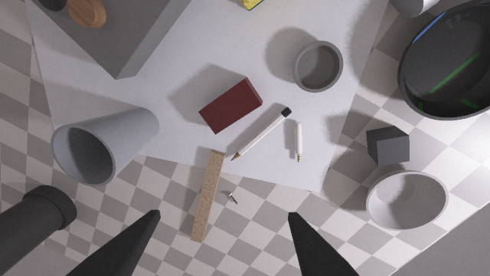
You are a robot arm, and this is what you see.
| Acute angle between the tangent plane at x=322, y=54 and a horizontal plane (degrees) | 1 |
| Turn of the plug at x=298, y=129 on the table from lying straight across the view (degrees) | 84 |
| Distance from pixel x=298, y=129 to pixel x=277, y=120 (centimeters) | 3 |
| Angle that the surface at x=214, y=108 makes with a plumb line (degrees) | 90 |
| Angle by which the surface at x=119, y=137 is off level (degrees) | 84 |
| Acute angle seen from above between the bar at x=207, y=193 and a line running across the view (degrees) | 75 |
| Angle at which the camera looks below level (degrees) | 66 |
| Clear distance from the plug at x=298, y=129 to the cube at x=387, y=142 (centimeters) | 8 |
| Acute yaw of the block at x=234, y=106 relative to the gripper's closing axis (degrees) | 36 |
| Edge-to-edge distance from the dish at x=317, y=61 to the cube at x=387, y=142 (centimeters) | 8 |
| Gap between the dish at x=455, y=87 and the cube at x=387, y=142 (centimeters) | 2 |
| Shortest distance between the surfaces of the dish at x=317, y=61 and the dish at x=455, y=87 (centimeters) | 5 |
